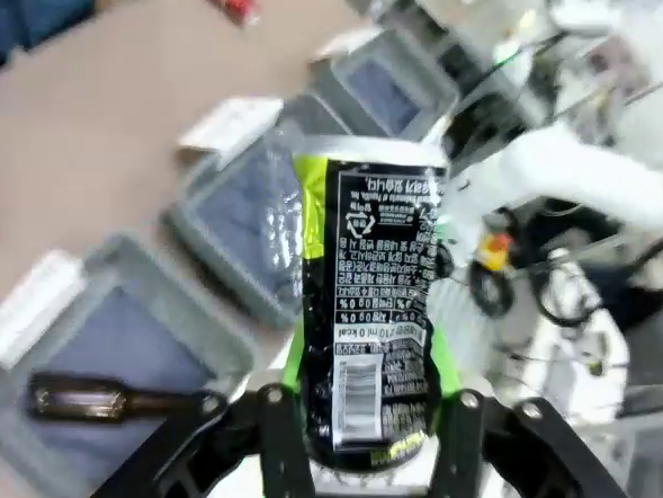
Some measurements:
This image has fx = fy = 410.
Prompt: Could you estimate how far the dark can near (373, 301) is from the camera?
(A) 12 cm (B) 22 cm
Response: A

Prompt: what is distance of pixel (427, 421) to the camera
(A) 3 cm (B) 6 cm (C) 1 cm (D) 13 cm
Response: D

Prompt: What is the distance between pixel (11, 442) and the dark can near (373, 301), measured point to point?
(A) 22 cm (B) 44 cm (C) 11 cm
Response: B

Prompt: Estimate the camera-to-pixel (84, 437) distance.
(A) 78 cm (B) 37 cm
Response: B

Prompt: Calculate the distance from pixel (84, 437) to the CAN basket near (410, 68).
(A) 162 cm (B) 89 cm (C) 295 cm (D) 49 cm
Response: B

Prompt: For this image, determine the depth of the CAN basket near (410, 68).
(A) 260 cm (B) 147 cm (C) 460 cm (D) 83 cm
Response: D

